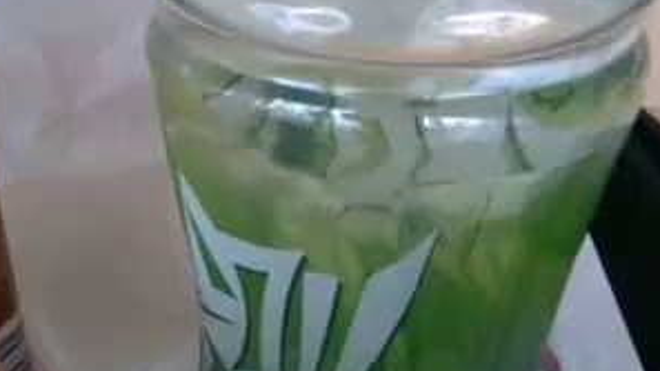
1. How far is point (161, 249) from where the picture was taken? Report lengths in mm.
approx. 271 millimetres
2. How far off is the crumpled white plastic shopping bag seen at (65, 12) from whoever took this picture? Report lengths in mm.
approx. 215 millimetres
3. How far is point (81, 125) from the crumpled white plastic shopping bag seen at (65, 12)? Report lengths in mm.
approx. 43 millimetres
4. In this picture, how far from the camera is point (92, 321)? Report lengths in mm.
approx. 242 millimetres
